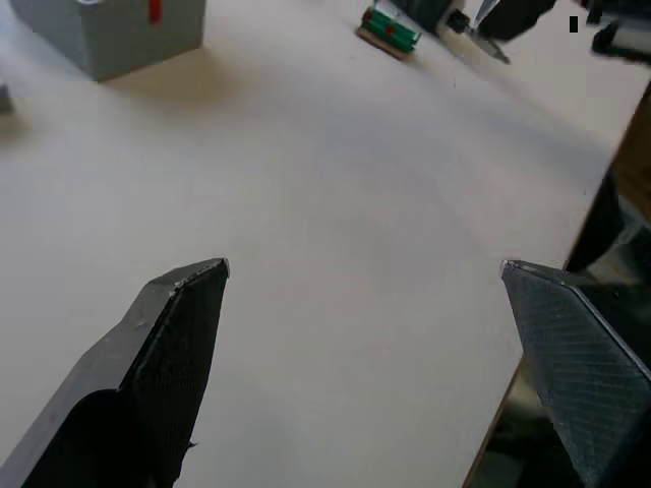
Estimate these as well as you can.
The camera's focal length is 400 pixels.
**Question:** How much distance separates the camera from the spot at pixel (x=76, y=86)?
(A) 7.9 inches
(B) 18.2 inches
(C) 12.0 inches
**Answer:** A

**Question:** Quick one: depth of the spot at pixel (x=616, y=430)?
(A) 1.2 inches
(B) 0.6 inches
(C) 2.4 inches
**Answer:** C

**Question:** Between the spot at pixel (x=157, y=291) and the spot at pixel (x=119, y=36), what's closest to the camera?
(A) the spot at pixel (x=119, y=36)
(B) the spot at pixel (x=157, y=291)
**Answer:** B

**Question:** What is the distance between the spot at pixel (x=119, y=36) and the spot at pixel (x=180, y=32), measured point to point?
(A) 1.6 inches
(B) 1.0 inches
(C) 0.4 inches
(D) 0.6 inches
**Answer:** A

